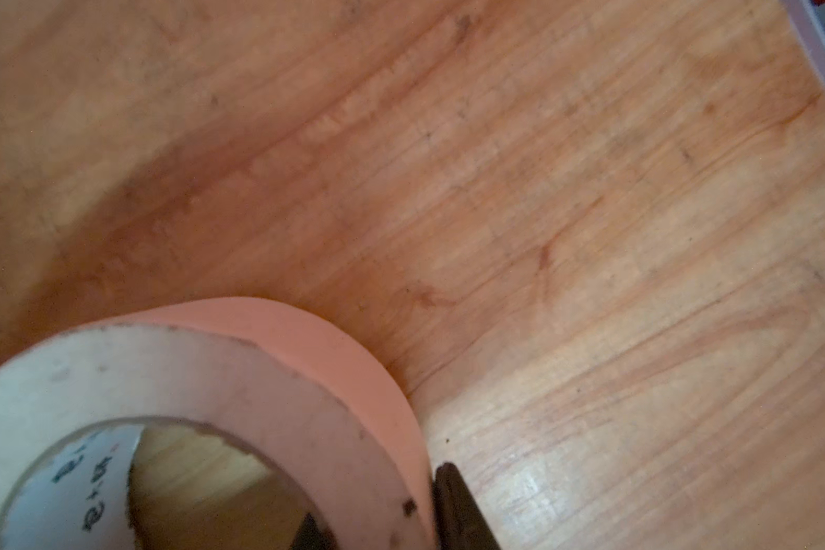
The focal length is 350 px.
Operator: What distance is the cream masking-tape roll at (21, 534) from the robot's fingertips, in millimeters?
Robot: 84
